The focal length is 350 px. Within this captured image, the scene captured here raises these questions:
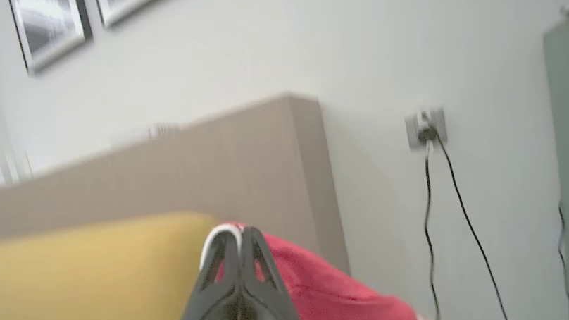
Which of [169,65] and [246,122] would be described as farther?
[169,65]

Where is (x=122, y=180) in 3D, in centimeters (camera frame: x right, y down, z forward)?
(-47.6, 5.5, 96.6)

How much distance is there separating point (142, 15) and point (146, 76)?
0.209 metres

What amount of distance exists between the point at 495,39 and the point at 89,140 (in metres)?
1.388

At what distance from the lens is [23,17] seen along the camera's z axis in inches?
57.30

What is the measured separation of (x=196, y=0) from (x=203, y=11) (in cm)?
4.7

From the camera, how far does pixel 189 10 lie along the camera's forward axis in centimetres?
116.1

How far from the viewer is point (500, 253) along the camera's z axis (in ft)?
2.972

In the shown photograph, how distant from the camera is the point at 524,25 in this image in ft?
2.859

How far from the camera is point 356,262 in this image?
3.362 ft

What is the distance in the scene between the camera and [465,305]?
956 millimetres

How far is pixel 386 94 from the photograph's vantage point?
0.976 m

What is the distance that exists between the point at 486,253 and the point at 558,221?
6.53 inches

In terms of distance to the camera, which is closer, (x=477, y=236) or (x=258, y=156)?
(x=258, y=156)

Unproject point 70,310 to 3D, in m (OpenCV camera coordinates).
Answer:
(-0.453, 0.316, 0.639)

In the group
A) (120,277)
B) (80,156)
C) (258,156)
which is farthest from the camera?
(80,156)

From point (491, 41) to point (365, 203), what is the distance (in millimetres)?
479

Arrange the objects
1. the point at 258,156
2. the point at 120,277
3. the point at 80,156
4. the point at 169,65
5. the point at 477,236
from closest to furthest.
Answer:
the point at 120,277
the point at 258,156
the point at 477,236
the point at 169,65
the point at 80,156

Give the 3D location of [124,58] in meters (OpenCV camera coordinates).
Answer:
(-0.593, -0.381, 1.269)

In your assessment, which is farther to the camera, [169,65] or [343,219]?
[169,65]

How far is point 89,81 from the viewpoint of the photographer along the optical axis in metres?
1.343

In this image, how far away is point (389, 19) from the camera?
3.161ft

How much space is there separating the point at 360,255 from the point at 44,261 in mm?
845
